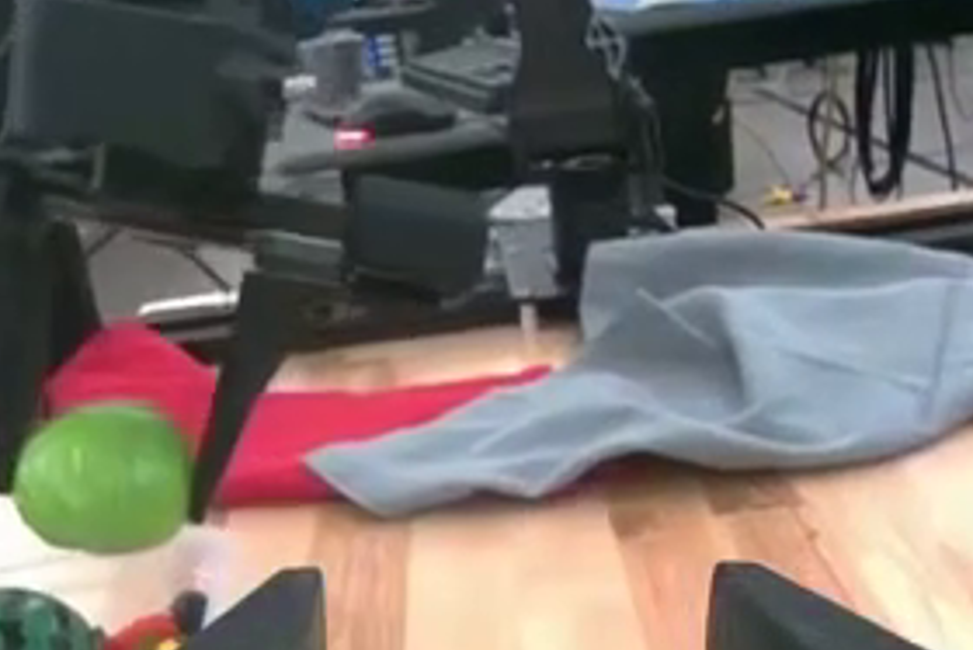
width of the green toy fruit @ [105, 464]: 45 millimeters
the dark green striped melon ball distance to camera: 357 millimeters
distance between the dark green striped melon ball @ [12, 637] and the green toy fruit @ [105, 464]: 94 millimeters
